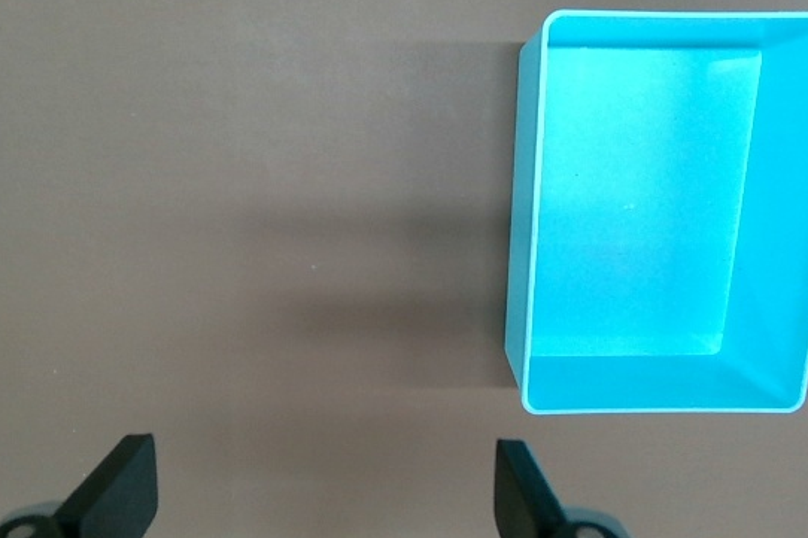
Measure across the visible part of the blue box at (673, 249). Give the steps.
Physical size: about 31.9 cm
Edge pixels: (672, 409), (675, 13)
Apparent size = sqrt((675 - 672)^2 + (409 - 13)^2) = 396 px
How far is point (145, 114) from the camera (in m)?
0.528
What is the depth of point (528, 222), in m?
0.461
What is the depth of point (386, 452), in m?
0.593
